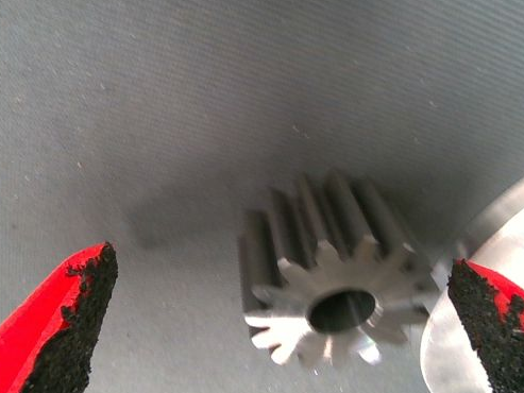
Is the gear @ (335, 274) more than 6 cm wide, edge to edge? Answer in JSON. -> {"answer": false}
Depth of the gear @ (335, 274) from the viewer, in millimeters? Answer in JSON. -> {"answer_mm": 79}
